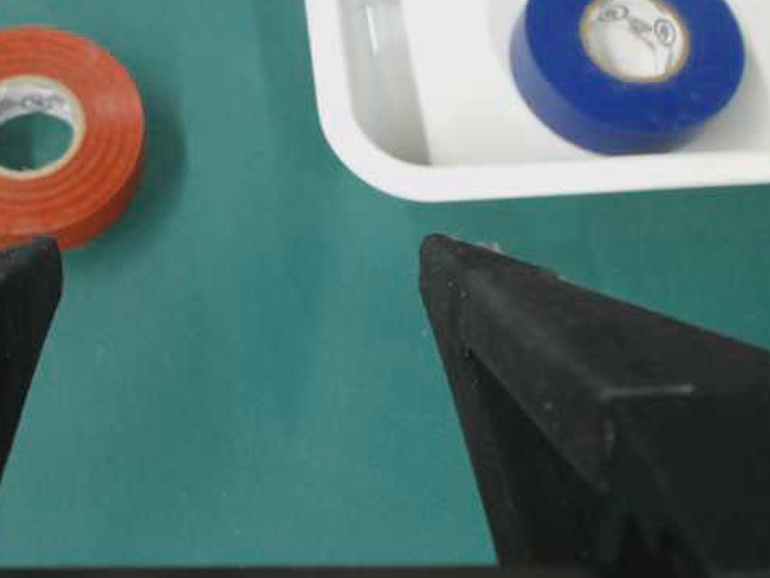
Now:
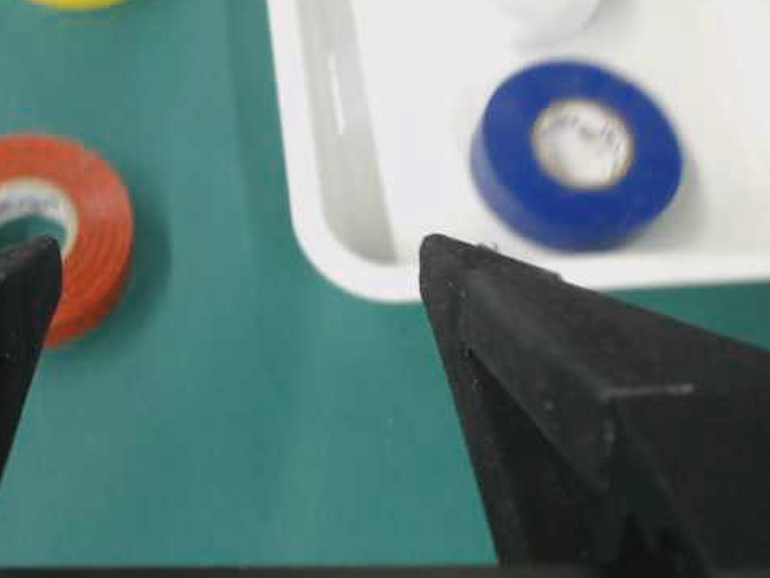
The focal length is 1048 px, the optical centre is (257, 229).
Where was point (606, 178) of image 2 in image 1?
[659, 74]
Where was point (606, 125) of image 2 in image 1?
[659, 18]
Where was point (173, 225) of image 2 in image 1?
[188, 125]
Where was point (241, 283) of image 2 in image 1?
[261, 187]
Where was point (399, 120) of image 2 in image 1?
[432, 13]
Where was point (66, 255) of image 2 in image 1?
[72, 157]
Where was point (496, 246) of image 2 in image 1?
[537, 148]
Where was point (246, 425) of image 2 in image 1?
[267, 338]
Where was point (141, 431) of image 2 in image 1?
[154, 344]
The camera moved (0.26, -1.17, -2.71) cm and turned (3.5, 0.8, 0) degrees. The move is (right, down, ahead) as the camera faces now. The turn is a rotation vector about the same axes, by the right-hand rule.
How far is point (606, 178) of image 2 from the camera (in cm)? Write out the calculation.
In image 1: (659, 74)
Lens distortion: small
Without the rotation = (659, 74) rotated by (-3.5, -0.8, 0) degrees = (640, 140)
Parallax in y = 140 - 178 = -38 px
Pixels from centre = 140 - 229 = -89 px
Depth = (focal length * move down - pixels from centre * move ahead) / parallax = (1048 * (-1.17) - (-89) * (-2.71)) / (-38) = (-1226.16 - 241.19) / (-38) = -1467.35 / (-38) = 38.6 cm
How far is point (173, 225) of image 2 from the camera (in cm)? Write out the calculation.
In image 1: (188, 125)
Lens distortion: small
Without the rotation = (188, 125) rotated by (-3.5, -0.8, 0) degrees = (174, 189)
Parallax in y = 189 - 225 = -36 px
Pixels from centre = 189 - 229 = -40 px
Depth = (focal length * move down - pixels from centre * move ahead) / parallax = (1048 * (-1.17) - (-40) * (-2.71)) / (-36) = (-1226.16 - 108.4) / (-36) = -1334.56 / (-36) = 37.1 cm
